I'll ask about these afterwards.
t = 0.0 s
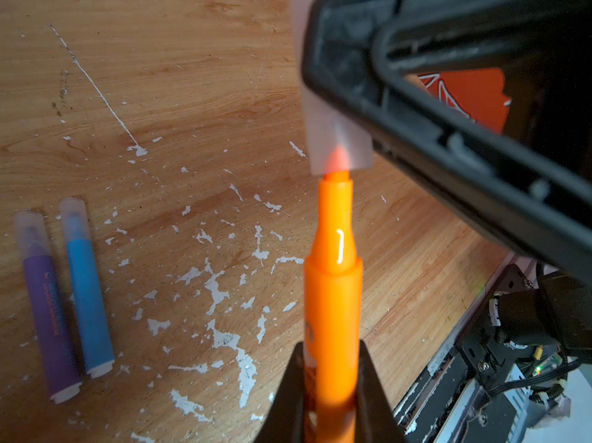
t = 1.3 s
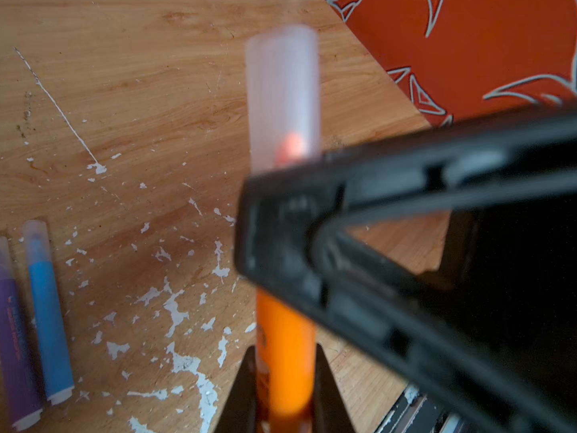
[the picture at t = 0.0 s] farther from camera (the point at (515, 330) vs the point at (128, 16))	The point at (128, 16)
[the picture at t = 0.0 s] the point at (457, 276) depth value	13 inches
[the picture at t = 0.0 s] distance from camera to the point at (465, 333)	12 inches
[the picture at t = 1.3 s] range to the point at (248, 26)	18 inches
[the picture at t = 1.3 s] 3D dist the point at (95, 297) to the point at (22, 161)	6 inches
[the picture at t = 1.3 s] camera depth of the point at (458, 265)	3 inches
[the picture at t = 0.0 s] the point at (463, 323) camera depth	12 inches
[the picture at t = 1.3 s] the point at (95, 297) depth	9 inches
